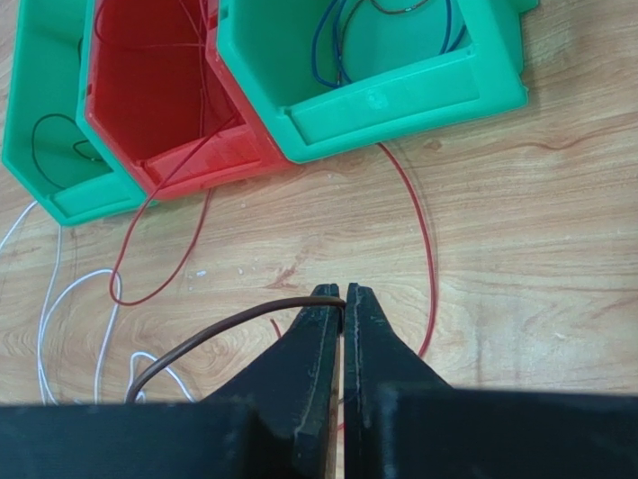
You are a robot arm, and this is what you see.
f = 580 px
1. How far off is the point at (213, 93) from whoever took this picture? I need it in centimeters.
The point at (213, 93) sits 39.1 centimetres from the camera.
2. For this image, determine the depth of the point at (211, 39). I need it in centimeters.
The camera is separated from the point at (211, 39) by 26.8 centimetres.
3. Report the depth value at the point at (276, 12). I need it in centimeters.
From the look of it, the point at (276, 12) is 27.9 centimetres from the camera.
